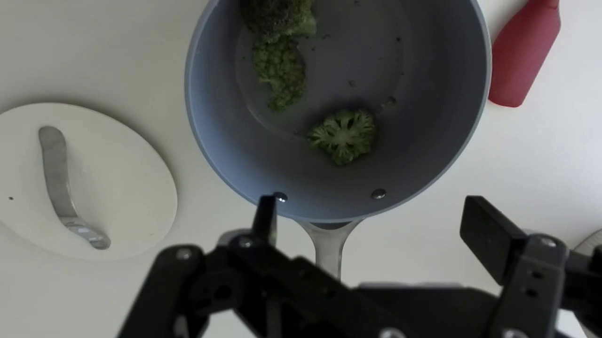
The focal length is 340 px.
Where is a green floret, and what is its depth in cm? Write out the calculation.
Pixel: (344, 137)
Edges: (320, 150), (373, 120)
Size in pixels = sqrt((373 - 320)**2 + (150 - 120)**2) = 61 px
Actual size ~ 6.0 cm
Distance = focal length * actual size / size in pixels = 340 * 6.0 / 61 = 33.4 cm
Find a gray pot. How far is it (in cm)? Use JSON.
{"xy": [329, 183], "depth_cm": 32.1}
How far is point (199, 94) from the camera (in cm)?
23.7
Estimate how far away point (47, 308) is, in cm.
48.7
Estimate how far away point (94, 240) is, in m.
0.396
